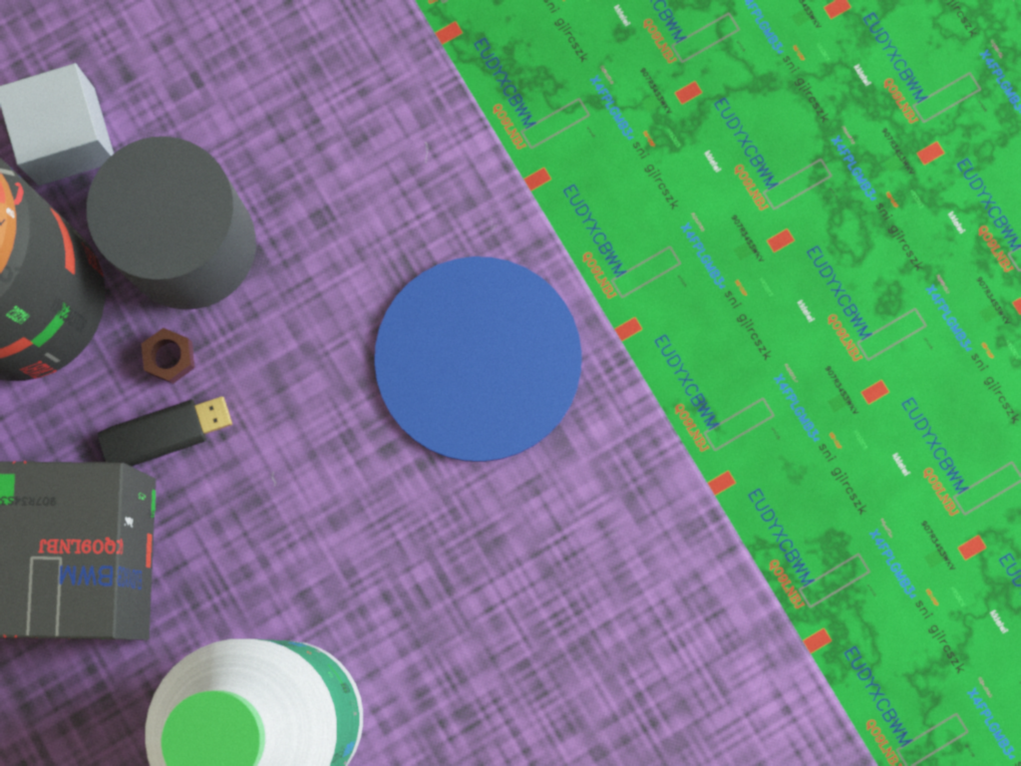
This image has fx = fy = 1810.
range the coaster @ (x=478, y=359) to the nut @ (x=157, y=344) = 5 inches.
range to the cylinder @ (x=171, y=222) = 27 inches.
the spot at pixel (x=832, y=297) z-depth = 64 inches.
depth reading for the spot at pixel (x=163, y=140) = 27 inches.
